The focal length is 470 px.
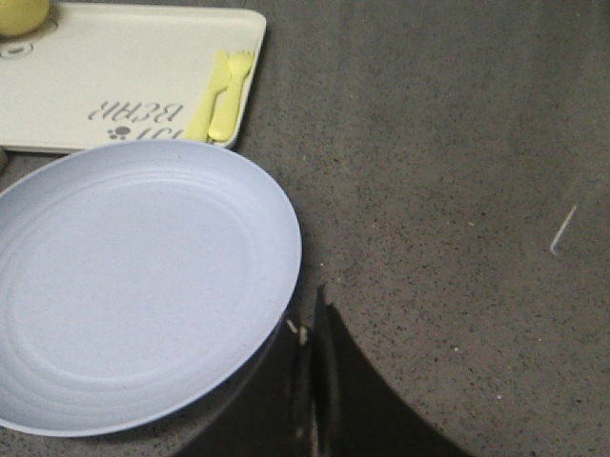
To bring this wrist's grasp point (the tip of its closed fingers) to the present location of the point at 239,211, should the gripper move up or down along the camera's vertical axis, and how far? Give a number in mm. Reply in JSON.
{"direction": "up", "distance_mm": 36}

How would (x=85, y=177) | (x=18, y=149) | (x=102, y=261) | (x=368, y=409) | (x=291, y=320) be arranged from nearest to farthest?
1. (x=368, y=409)
2. (x=291, y=320)
3. (x=102, y=261)
4. (x=85, y=177)
5. (x=18, y=149)

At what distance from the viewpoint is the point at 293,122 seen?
1.439 feet

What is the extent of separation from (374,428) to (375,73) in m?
0.468

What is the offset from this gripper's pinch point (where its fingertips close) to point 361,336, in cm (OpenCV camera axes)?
(3.4, 4.3, 17.8)

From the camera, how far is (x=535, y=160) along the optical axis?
15.80 inches

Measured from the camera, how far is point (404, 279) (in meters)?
0.322

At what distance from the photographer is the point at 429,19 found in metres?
0.570

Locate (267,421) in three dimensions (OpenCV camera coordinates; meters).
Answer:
(-0.005, 0.030, 0.069)

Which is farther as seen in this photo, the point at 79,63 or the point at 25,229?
the point at 79,63

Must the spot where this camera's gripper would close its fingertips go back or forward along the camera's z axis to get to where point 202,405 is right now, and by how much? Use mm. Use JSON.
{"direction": "forward", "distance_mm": 153}

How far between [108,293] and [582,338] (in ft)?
0.999

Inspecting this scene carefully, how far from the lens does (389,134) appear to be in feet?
1.395

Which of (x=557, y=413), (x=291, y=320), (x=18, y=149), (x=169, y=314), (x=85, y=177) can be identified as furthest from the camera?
(x=18, y=149)

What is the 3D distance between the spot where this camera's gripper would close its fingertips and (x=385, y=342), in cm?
18.7

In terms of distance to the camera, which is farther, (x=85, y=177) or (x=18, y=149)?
(x=18, y=149)

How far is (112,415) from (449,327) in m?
0.202

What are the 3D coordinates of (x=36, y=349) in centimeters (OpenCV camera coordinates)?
(-16.2, 8.1, 29.0)

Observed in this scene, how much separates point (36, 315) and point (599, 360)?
352 mm

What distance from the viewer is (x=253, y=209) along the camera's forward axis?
34.9 cm

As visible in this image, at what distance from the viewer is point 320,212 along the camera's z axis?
1.192ft

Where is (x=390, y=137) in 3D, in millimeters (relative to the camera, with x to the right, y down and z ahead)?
(80, -72, 423)

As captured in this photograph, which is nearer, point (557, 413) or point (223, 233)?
point (557, 413)

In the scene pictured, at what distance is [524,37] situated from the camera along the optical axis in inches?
21.31

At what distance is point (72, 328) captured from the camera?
0.298 m

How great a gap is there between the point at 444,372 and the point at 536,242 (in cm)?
13.0

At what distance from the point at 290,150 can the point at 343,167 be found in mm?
50
